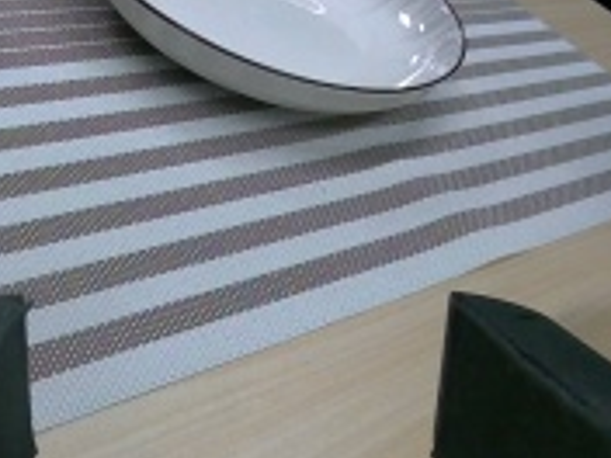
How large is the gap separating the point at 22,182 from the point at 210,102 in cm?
10.0

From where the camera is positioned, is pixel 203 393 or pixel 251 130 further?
pixel 251 130

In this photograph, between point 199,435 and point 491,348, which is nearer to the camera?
point 491,348

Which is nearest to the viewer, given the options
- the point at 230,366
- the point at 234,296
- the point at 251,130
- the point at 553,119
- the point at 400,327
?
the point at 230,366

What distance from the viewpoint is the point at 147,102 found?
0.305 m

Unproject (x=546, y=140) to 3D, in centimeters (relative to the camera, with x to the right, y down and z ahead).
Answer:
(11.8, -4.3, 40.6)

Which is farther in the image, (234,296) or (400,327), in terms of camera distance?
(400,327)

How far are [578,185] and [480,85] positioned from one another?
7.8cm

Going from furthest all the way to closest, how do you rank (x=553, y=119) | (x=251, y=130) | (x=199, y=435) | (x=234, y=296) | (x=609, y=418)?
(x=553, y=119) → (x=251, y=130) → (x=234, y=296) → (x=199, y=435) → (x=609, y=418)

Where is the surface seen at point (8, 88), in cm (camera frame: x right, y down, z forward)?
(-11.3, -5.4, 27.8)

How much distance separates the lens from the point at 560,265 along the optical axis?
12.94 inches

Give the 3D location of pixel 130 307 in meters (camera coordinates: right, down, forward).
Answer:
(-0.054, 0.024, 0.225)

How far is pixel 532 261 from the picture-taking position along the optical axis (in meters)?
0.324

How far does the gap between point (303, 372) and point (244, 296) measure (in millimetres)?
32

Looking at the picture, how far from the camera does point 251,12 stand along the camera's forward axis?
380 millimetres

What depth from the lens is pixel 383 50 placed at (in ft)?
1.289

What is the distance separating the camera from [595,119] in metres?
0.445

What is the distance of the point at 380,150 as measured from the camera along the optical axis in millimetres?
341

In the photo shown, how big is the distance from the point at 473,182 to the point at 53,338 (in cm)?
21.1

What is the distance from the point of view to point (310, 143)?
12.81 inches

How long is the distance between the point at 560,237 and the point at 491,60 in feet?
0.478

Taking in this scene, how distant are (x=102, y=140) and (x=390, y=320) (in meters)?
0.123

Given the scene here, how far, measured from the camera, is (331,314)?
25.6cm
